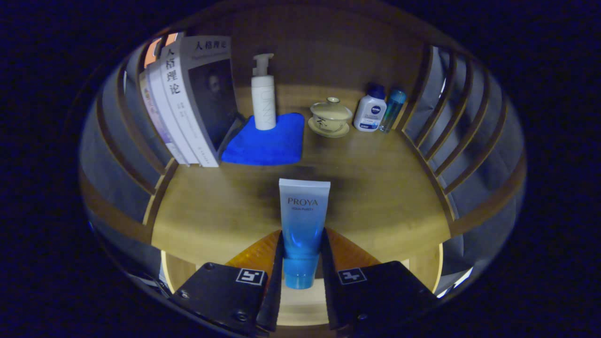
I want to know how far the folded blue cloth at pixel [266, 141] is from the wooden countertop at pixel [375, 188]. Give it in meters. 0.191 m.
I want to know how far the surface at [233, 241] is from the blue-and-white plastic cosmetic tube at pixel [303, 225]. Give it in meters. 0.092 m.
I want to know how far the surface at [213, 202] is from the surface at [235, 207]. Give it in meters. 0.034 m.
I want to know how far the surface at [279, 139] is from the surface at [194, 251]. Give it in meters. 0.234 m.
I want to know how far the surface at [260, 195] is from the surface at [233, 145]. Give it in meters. 0.107 m.
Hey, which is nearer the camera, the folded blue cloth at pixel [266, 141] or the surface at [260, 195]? The surface at [260, 195].
